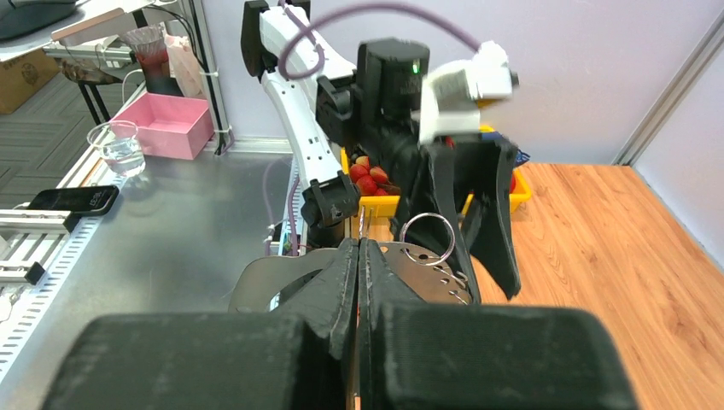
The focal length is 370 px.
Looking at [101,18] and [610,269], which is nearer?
[101,18]

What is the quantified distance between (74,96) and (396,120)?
2.970 m

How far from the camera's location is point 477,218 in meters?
0.315

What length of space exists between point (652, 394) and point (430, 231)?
1.656 ft

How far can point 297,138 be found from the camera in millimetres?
561

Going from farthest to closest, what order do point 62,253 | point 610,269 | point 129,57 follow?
1. point 129,57
2. point 610,269
3. point 62,253

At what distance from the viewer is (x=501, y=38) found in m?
0.739

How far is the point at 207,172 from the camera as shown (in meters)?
0.795

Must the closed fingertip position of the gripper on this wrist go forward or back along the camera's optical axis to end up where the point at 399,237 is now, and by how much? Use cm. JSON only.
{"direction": "forward", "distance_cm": 16.2}

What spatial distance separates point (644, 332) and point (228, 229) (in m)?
0.735

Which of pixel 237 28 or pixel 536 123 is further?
pixel 536 123

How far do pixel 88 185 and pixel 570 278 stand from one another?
956mm

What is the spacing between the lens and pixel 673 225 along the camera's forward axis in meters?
0.772

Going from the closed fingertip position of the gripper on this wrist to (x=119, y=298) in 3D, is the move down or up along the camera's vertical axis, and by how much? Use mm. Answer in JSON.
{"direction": "down", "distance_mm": 133}

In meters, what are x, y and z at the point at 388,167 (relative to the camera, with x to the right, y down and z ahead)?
(0.028, -0.032, 0.340)

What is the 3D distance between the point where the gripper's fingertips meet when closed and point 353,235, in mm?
553

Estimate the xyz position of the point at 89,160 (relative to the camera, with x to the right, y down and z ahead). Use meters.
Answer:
(-0.589, -0.094, 0.794)

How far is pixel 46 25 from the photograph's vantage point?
393mm

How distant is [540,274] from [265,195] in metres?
0.548

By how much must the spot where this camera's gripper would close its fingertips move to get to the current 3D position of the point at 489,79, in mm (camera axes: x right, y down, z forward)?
(94, -101, 96)

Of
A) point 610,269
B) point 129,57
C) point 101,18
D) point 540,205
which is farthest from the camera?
point 129,57

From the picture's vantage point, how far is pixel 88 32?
55.9 centimetres

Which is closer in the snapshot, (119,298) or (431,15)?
(119,298)

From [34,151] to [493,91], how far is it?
2633 millimetres

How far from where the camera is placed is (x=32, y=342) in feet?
1.697

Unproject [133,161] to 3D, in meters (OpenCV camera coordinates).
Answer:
(-0.464, -0.087, 0.751)

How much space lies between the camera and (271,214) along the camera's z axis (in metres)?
0.721
